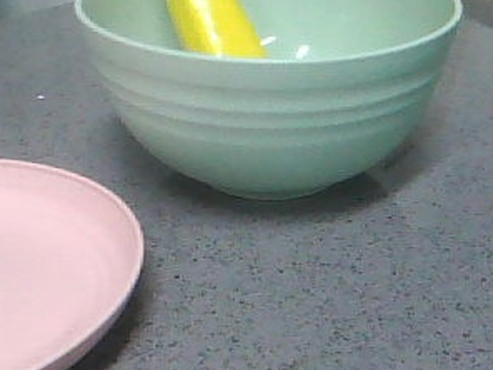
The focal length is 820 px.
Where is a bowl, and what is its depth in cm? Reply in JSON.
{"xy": [282, 125], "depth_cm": 36.3}
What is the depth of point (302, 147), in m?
0.374
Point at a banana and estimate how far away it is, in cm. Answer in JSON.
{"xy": [210, 22], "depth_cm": 45.7}
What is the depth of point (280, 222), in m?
0.424
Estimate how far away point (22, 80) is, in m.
0.583
